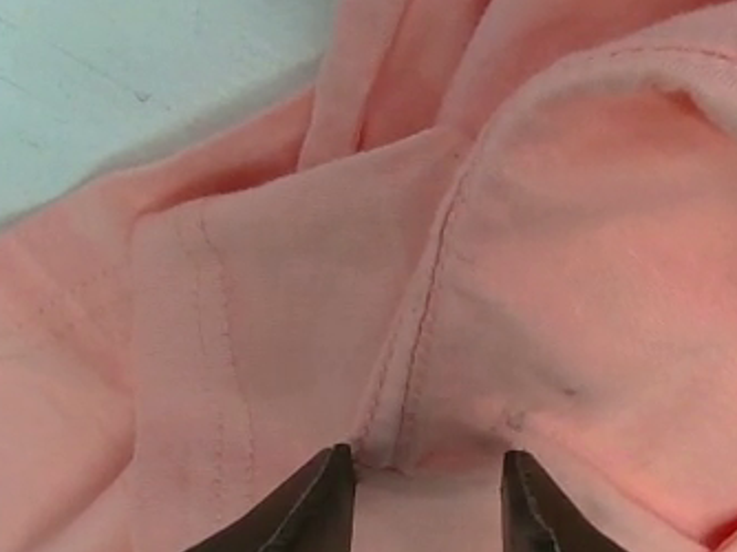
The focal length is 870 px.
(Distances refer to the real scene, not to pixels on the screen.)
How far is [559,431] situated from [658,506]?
2.9 centimetres

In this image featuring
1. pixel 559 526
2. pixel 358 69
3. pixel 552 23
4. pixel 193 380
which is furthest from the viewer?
pixel 193 380

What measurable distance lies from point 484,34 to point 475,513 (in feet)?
0.272

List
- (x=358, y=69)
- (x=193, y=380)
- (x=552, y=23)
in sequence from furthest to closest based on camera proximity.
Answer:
(x=193, y=380)
(x=358, y=69)
(x=552, y=23)

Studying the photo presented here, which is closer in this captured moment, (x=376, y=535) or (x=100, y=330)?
(x=376, y=535)

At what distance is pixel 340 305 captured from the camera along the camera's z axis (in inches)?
6.05

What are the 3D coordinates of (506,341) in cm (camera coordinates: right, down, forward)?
(2.2, 1.0, 13.7)

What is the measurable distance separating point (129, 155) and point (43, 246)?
27 mm

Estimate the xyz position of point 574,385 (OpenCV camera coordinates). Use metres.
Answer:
(0.035, 0.018, 0.142)

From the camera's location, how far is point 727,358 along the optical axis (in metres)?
0.146

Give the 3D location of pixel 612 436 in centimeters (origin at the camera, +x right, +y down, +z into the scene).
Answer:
(4.4, 2.9, 15.0)

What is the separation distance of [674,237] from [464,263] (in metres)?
0.034

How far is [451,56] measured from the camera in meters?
0.145

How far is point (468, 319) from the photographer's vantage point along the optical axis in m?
0.135

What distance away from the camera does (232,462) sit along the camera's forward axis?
173 millimetres

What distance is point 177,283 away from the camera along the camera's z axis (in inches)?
6.77

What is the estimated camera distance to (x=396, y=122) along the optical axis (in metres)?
0.151

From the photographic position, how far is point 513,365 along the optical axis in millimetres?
140

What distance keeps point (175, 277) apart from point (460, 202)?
69 millimetres

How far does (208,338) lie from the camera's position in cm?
17.0

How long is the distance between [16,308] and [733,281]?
0.478ft

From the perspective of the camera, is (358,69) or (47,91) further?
(47,91)

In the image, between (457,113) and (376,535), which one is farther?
(376,535)
